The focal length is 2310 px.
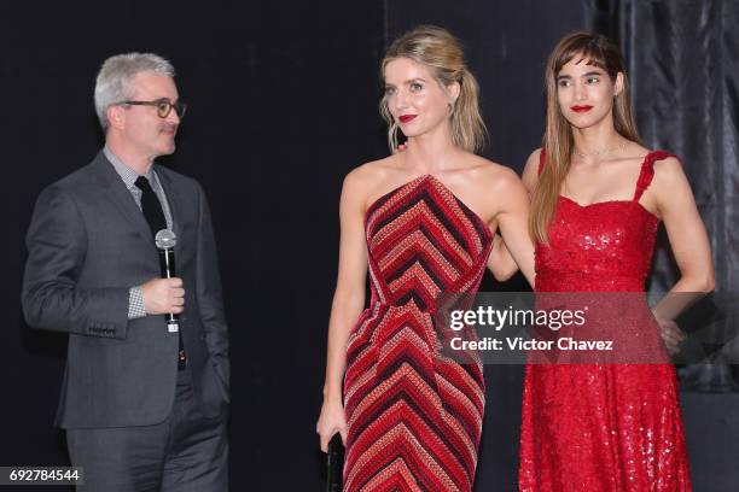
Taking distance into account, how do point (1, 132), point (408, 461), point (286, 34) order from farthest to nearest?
point (286, 34)
point (1, 132)
point (408, 461)

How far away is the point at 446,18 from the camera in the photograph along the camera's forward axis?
11.1 meters

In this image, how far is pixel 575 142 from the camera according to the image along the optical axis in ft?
25.5

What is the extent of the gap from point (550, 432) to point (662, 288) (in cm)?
259

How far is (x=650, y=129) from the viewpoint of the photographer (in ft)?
32.0

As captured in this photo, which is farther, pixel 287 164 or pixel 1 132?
pixel 287 164

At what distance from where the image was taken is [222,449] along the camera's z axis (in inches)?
309

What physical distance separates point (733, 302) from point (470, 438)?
313cm

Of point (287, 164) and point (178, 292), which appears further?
point (287, 164)

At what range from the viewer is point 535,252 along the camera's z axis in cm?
750

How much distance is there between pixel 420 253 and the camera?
6937mm

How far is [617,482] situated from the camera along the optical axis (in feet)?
23.7

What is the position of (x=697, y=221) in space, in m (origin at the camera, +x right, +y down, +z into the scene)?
(1.05, -0.08, 7.39)

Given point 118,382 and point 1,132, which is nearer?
point 118,382

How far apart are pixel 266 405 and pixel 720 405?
2.77 m

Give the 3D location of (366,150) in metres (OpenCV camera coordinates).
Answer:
(-0.02, -0.49, 11.84)

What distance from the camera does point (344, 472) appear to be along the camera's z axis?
22.5 feet

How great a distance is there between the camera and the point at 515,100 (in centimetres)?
1041

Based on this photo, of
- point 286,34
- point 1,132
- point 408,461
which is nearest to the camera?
point 408,461

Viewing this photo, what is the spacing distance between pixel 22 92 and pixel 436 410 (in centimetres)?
299

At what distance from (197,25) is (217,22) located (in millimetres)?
206

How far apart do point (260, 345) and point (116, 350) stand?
390 cm

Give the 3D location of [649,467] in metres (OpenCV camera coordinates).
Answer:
(0.87, 0.69, 7.20)
